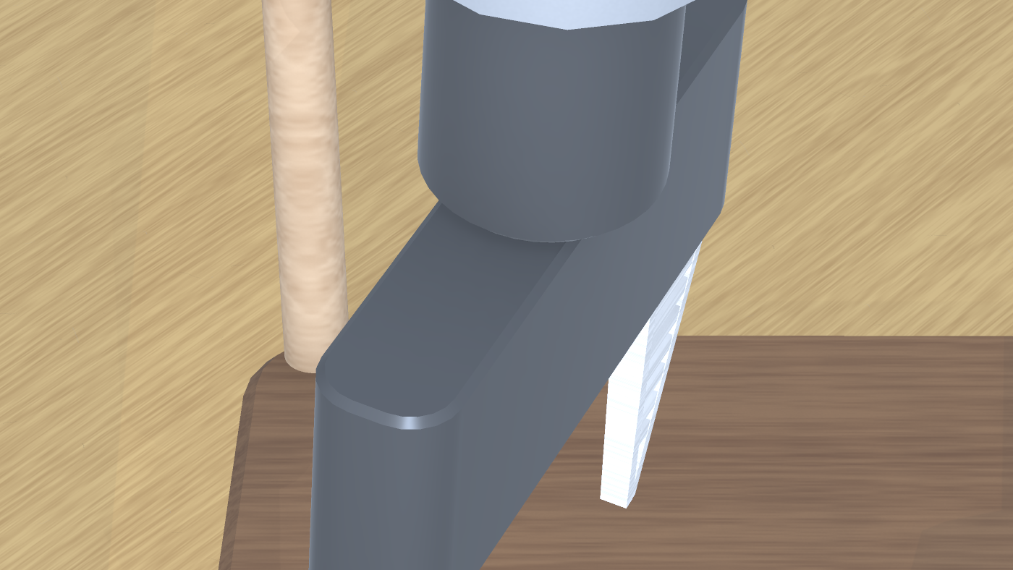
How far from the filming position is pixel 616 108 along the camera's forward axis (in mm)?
825

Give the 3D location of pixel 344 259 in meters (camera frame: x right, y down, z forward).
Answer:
(-0.068, -0.011, 1.946)

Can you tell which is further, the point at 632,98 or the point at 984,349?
the point at 984,349

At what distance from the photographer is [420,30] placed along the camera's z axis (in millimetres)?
3065

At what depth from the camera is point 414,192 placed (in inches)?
114.46

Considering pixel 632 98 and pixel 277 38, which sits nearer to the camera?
pixel 632 98

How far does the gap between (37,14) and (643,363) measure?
2169 millimetres

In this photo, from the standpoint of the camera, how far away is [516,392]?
84.4 centimetres

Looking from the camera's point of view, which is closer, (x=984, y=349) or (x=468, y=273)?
(x=468, y=273)

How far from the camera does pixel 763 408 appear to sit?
1.94 m

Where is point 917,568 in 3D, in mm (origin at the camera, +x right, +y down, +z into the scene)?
(162, 112, 1847)

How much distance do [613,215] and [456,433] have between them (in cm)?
5.4

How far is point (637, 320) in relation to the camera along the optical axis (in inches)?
35.65

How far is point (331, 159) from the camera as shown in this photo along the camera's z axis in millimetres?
1911

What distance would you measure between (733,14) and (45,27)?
7.257 ft

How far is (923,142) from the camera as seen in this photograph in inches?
115.72

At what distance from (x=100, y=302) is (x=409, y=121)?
0.877 ft

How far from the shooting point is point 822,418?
6.334ft

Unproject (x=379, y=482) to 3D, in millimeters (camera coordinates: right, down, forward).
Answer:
(-22, 35, 821)

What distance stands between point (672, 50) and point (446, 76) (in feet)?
0.13

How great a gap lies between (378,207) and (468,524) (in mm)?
2054
